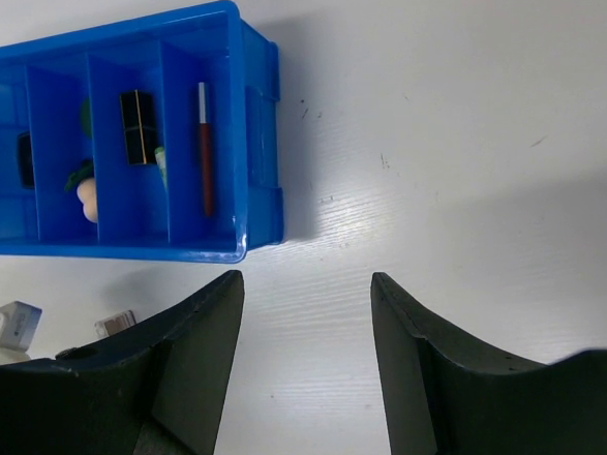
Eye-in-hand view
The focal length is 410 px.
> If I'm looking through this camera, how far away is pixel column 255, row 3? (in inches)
Around 14.9 inches.
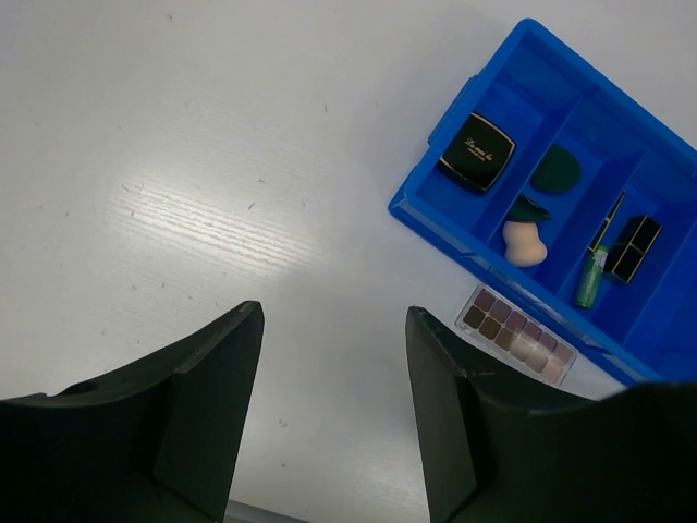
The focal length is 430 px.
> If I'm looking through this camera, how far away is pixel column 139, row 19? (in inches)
Around 15.7 inches.
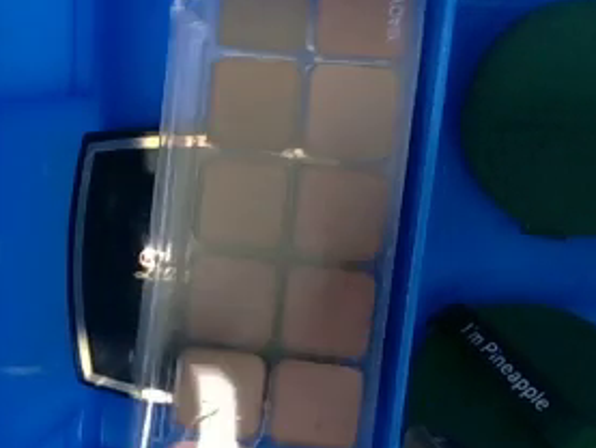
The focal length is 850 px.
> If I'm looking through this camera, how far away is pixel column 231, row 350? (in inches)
Around 7.7 inches.
